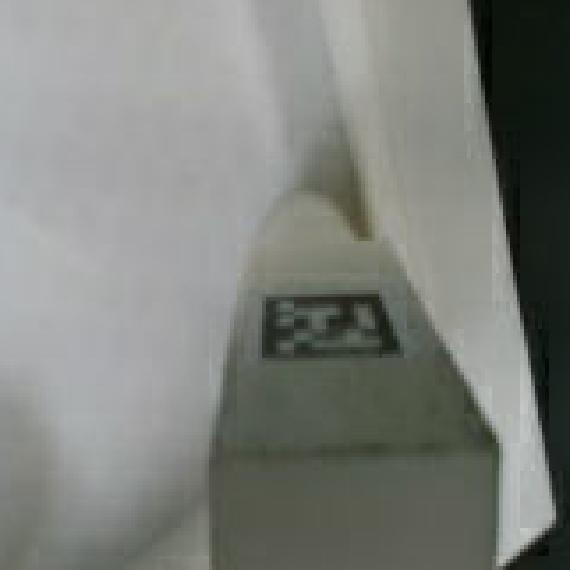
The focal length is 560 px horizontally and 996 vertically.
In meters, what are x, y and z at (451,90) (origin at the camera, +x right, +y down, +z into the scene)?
(0.037, -0.024, 0.123)

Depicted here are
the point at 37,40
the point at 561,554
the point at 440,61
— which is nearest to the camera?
the point at 440,61

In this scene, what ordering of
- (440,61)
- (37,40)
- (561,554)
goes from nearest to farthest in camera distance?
(440,61) < (37,40) < (561,554)

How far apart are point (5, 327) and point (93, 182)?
0.109 feet

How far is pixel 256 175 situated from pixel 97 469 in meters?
0.065

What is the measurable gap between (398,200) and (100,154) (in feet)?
0.252

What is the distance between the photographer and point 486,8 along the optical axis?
14.8 cm

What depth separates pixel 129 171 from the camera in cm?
14.8

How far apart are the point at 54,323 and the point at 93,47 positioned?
43 mm

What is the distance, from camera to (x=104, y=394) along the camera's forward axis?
0.156 metres

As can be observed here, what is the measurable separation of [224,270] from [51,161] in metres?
0.047

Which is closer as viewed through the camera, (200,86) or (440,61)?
(440,61)

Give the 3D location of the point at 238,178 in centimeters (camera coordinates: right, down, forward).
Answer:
(-1.2, -1.6, 15.0)

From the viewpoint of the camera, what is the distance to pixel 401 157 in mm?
125

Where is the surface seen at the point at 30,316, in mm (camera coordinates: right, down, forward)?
(-68, 5, 153)

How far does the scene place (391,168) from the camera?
12.5cm

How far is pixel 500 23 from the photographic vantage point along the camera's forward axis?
5.85 inches

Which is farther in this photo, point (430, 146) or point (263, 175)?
point (263, 175)

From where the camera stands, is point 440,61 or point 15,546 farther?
point 15,546

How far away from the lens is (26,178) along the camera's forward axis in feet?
0.484

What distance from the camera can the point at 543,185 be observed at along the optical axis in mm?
155

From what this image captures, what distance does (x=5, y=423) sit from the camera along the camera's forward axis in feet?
0.512

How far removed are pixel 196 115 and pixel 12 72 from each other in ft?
0.150
